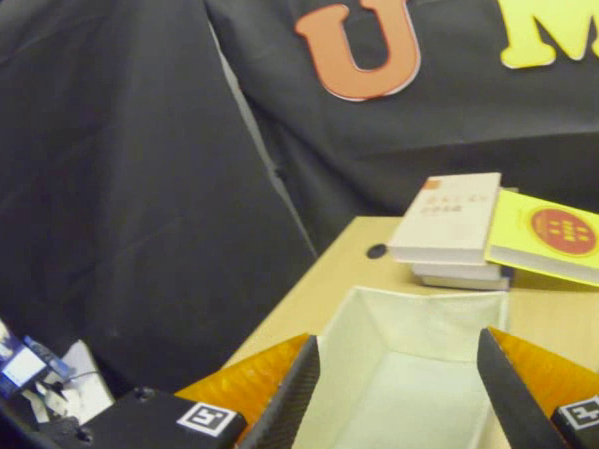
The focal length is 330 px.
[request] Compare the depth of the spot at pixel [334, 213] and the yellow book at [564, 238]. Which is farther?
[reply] It's the spot at pixel [334, 213].
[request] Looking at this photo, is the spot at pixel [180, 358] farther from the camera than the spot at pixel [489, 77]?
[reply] Yes
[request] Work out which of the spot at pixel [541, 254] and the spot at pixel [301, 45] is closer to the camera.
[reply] The closer one is the spot at pixel [541, 254].
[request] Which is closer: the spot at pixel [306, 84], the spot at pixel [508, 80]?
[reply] The spot at pixel [508, 80], by the look of it.
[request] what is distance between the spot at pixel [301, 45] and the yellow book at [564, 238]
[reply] Roughly 85.4 centimetres.
